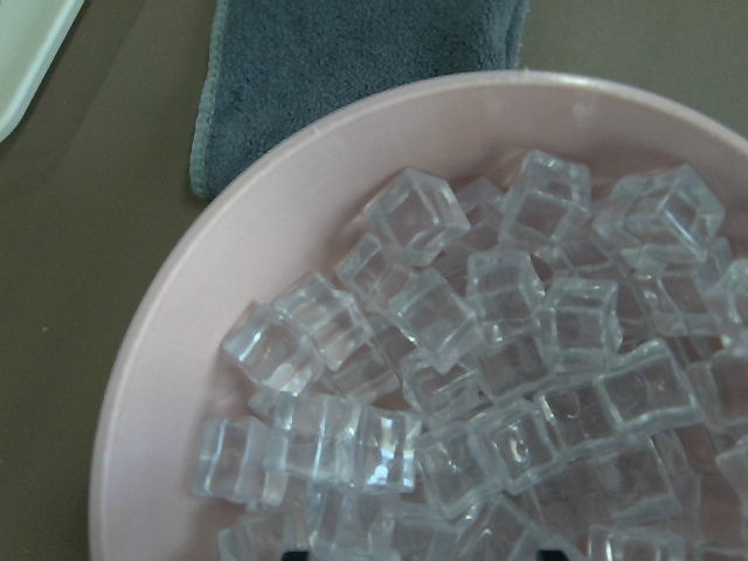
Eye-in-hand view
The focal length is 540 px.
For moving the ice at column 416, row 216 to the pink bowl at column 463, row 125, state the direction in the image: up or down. up
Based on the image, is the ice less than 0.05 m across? Yes.
